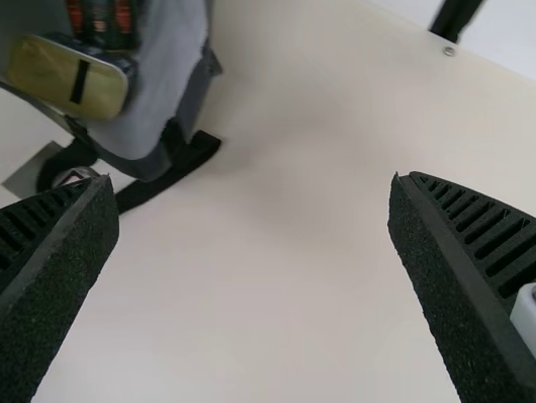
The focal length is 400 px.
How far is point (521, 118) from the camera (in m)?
0.448
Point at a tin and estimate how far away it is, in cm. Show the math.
Pixel: (69, 77)
Edges: (10, 57), (129, 94)
Apparent size = √((129 - 10)² + (94 - 57)²) = 125 px
Physical size ≈ 10.7 cm
Distance from the camera = focal length · physical size / apparent size = 400 · 10.7 / 125 = 34.2 cm
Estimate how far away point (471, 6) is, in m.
0.453
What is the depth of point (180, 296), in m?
0.332
